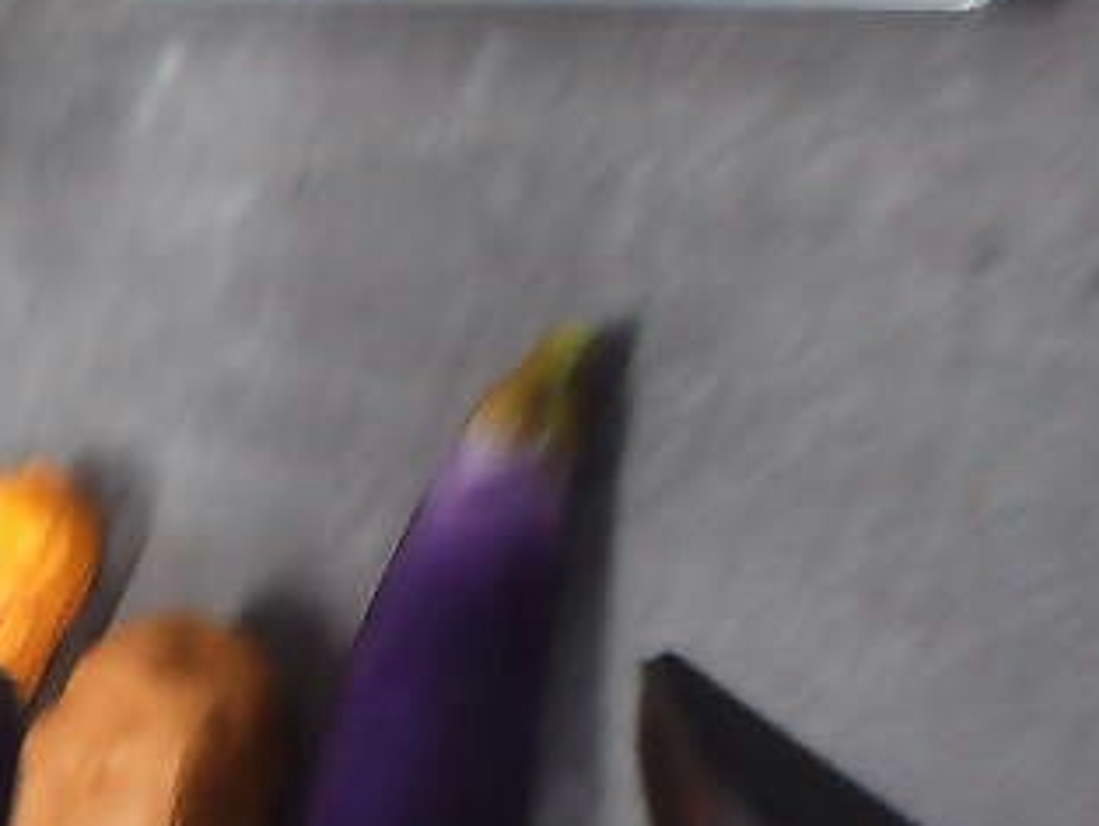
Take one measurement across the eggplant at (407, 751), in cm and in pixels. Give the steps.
Physical span ≈ 4.4 cm
Endpoints: (328, 741), (533, 767)
Span in pixels = sqrt((533 - 328)^2 + (767 - 741)^2) = 207 px
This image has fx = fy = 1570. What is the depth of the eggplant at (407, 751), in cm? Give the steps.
Distance = focal length * physical span / span in pixels = 1570 * 4.4 / 207 = 33.4 cm
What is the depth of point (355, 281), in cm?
42.8
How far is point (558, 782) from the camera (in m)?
0.347
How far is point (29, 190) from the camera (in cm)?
52.6
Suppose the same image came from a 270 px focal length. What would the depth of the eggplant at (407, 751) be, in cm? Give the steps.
Distance = focal length * physical span / span in pixels = 270 * 4.4 / 207 = 5.7 cm
